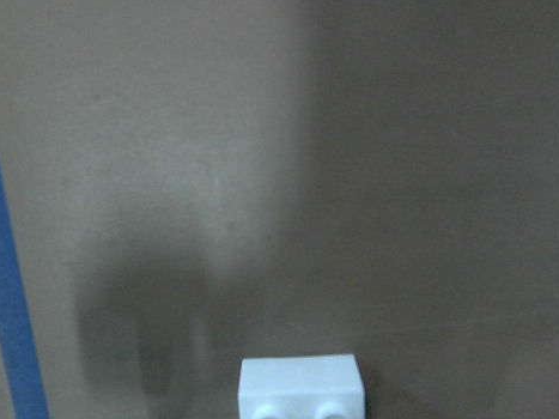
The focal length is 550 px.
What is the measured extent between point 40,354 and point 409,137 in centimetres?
11.5

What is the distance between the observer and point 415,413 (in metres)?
0.157

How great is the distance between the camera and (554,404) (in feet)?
0.513

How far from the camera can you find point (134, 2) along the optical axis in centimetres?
13.3

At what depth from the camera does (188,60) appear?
13.5 centimetres

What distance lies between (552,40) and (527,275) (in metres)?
0.060

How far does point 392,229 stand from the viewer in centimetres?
14.5

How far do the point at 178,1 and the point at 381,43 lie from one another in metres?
0.049

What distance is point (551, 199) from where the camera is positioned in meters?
0.144

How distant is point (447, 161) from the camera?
0.464 ft

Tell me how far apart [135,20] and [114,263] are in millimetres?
61

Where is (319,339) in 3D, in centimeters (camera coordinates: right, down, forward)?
(1.1, 3.6, 15.2)

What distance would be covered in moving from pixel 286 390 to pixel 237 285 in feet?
0.099

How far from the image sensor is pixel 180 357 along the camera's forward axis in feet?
0.500

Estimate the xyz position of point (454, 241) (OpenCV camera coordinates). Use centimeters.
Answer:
(4.6, 0.8, 14.6)

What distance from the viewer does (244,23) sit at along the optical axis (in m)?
0.134

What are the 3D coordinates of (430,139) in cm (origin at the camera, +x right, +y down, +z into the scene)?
(3.8, -1.7, 14.0)

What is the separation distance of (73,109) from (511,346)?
0.132 m
